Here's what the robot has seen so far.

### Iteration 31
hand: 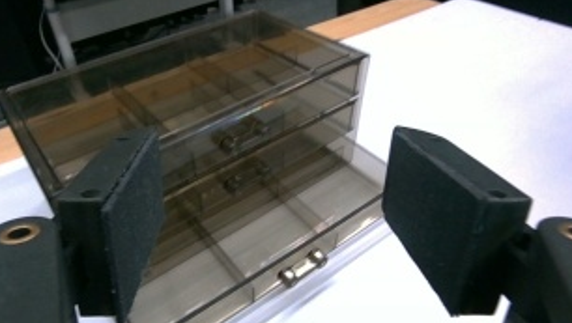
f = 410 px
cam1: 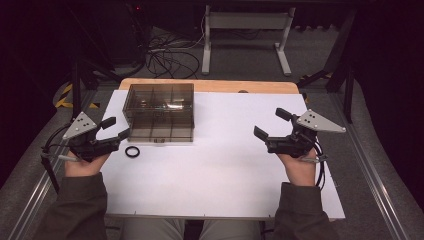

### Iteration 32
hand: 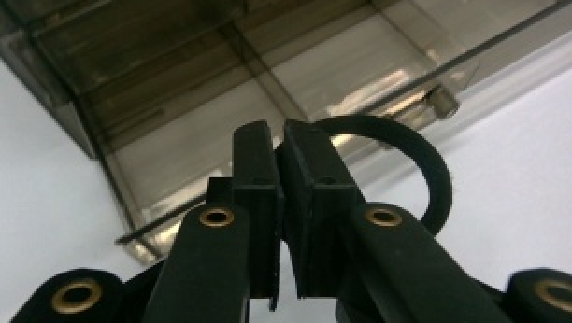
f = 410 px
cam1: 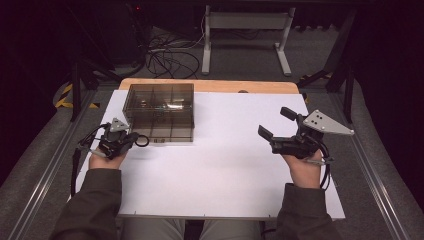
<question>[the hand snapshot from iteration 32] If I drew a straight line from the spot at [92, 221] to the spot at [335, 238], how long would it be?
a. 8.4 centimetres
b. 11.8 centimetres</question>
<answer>b</answer>
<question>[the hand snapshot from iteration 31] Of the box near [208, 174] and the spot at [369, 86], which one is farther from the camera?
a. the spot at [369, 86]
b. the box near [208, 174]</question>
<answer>a</answer>
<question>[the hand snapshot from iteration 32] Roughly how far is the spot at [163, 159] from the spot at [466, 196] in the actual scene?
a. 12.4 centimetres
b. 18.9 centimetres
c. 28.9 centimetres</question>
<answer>a</answer>
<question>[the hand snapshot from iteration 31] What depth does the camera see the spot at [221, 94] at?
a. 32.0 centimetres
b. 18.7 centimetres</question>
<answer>a</answer>
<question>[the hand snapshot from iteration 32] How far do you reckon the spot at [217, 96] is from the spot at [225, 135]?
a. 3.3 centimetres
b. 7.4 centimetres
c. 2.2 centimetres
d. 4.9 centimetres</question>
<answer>c</answer>
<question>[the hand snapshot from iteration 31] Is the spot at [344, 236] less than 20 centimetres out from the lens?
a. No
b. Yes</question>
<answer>a</answer>
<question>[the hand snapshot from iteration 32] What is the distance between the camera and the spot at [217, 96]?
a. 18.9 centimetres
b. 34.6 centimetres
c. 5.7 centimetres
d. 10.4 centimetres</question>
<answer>a</answer>
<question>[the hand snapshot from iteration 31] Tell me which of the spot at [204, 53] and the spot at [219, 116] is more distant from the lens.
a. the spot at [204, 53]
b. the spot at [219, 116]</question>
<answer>a</answer>
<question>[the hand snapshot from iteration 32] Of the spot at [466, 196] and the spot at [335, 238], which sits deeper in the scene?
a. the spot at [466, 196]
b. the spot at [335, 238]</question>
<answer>a</answer>
